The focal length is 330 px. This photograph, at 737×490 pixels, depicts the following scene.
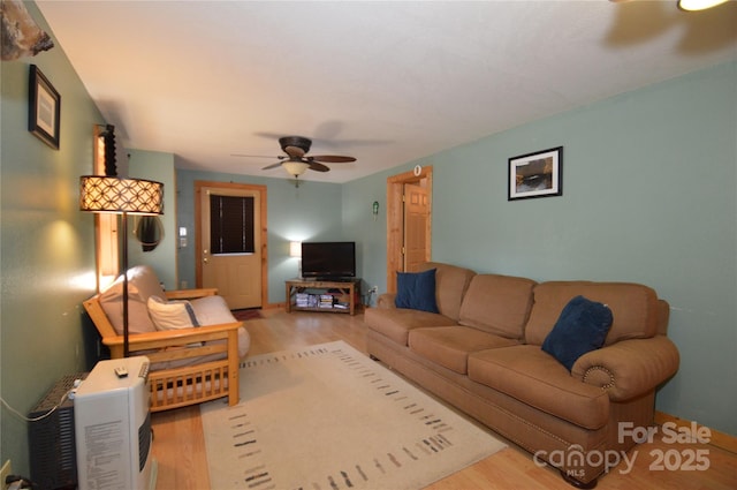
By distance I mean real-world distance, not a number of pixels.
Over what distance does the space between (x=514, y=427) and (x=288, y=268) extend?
4.68 m

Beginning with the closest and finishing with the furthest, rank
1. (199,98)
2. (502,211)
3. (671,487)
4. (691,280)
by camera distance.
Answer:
(671,487) → (691,280) → (199,98) → (502,211)

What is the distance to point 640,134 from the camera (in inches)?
90.7

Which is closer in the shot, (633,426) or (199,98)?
(633,426)

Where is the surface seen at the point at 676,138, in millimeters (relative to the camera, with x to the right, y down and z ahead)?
(2015, -693, 2146)

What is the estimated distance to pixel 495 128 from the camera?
10.5 ft

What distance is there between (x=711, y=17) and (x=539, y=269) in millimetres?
1915

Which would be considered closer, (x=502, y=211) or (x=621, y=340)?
(x=621, y=340)

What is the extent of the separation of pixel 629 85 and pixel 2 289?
3516 mm

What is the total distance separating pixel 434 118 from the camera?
2893mm

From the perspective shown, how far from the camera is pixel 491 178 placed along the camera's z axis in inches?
135

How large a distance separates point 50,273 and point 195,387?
121cm

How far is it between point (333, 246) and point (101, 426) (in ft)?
14.3

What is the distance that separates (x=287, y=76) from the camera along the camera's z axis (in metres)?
2.15

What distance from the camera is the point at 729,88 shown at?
193 centimetres

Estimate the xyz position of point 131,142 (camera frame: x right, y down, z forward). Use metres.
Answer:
(-2.64, -1.15, 3.67)

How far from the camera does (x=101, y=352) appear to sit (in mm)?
2572

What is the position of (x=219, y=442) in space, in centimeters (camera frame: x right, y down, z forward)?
(-93, 123, 204)

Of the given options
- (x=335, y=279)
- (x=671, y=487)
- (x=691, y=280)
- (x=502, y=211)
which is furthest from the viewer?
(x=335, y=279)

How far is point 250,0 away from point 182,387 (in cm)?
240

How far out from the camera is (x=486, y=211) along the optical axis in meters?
3.48

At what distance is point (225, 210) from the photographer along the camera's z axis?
5496 millimetres

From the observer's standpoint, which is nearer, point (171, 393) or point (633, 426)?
point (633, 426)
